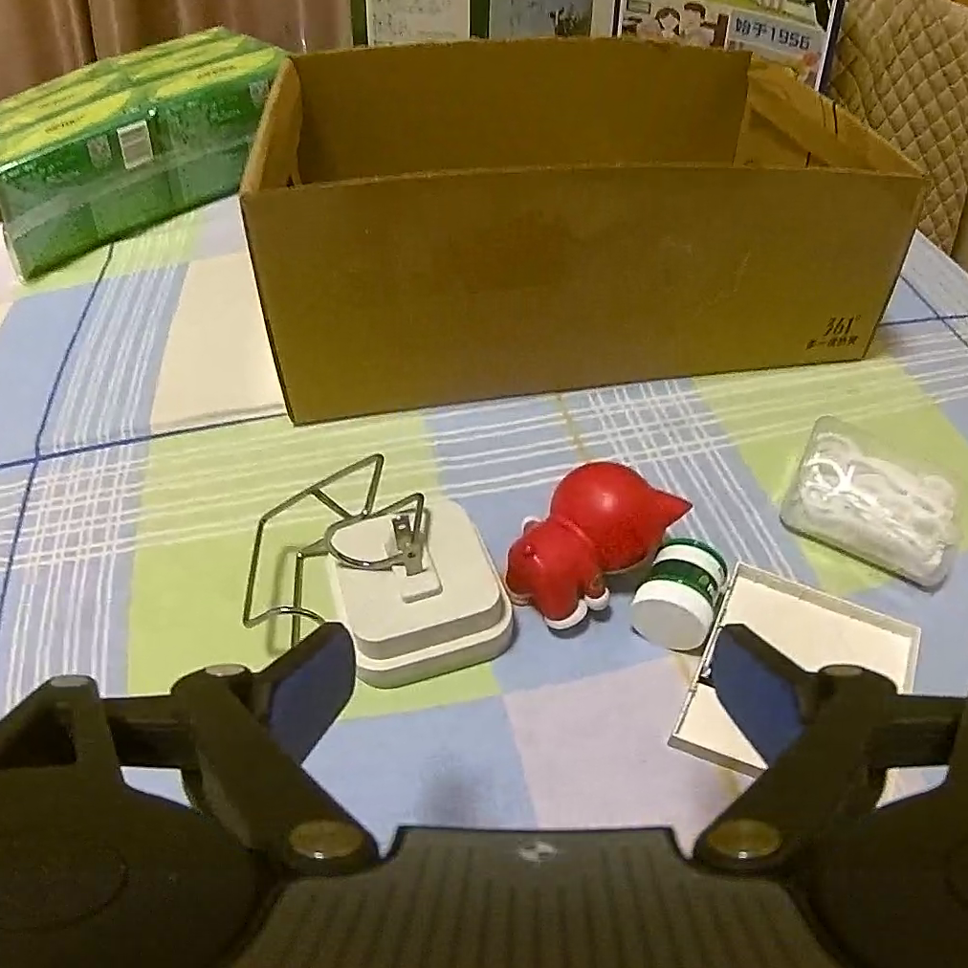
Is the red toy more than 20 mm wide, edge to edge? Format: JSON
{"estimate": true}
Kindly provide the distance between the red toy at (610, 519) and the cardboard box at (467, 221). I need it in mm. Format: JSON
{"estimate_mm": 133}
